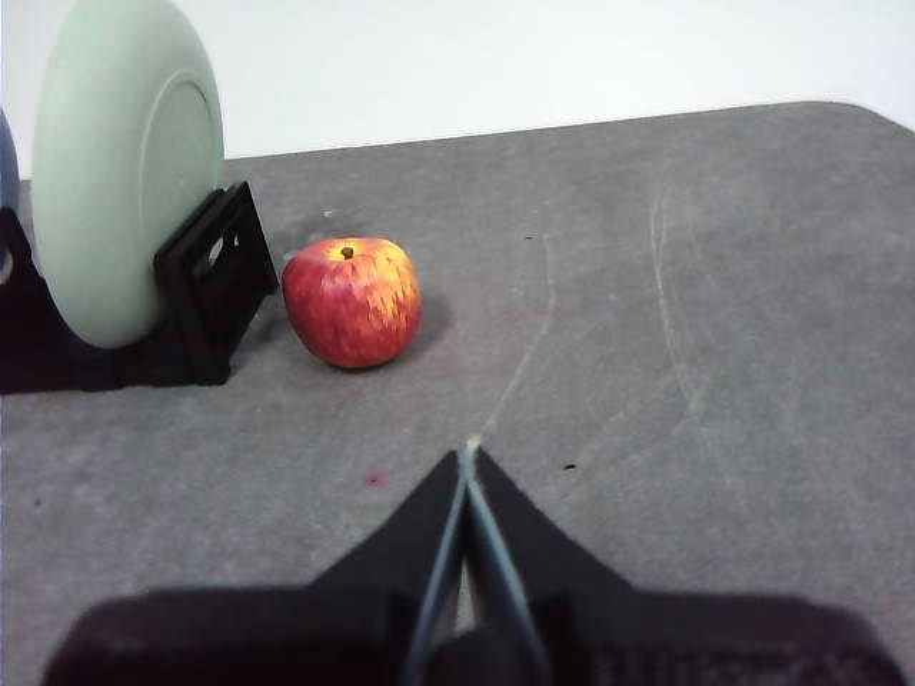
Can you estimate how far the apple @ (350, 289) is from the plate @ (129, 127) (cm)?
12.3 centimetres
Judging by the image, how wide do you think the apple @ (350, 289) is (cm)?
7.3 centimetres
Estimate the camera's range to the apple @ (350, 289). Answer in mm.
331 millimetres
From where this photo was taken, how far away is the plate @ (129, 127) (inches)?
11.6 inches
